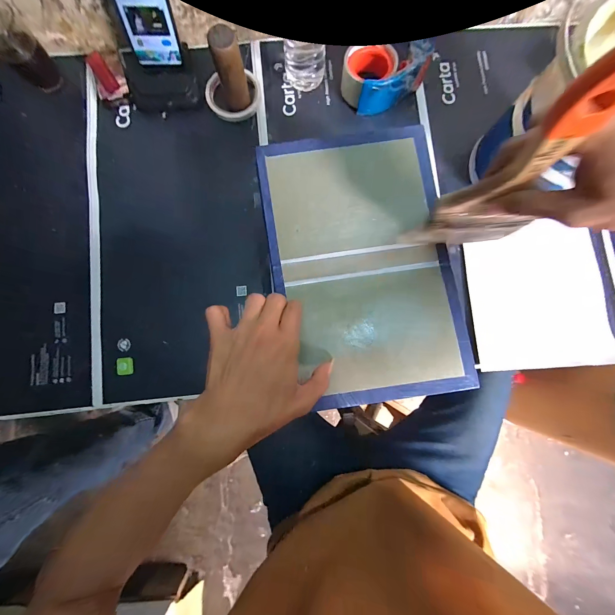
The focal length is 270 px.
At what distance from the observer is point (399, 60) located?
0.442 metres

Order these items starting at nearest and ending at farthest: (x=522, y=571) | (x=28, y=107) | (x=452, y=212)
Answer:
(x=452, y=212) < (x=28, y=107) < (x=522, y=571)

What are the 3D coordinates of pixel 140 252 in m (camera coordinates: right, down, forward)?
(-0.288, -0.096, 0.462)

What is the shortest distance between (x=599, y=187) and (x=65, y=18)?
2.651 feet

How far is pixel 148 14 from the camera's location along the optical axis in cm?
42.3

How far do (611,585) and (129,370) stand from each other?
2246 millimetres

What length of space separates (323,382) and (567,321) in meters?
0.473

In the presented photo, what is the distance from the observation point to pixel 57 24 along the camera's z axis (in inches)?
18.83

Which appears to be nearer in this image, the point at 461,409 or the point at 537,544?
the point at 461,409

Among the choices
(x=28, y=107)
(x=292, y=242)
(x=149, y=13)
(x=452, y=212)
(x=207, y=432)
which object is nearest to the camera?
(x=207, y=432)

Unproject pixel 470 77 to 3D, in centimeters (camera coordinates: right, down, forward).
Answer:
(30.4, -43.0, 49.9)

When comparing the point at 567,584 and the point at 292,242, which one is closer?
the point at 292,242

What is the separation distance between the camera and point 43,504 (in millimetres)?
493

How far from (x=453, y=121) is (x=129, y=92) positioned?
58.2 cm

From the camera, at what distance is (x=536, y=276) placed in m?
0.507

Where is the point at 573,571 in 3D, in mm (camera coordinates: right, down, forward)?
(1240, 1230, 1245)

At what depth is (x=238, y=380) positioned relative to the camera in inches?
8.52

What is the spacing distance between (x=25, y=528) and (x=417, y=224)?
2.648 feet

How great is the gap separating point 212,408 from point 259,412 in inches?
1.41

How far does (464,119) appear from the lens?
1.580 ft

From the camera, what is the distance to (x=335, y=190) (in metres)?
0.316

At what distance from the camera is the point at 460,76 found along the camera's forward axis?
1.641ft

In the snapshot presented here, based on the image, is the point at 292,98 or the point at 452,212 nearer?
the point at 452,212
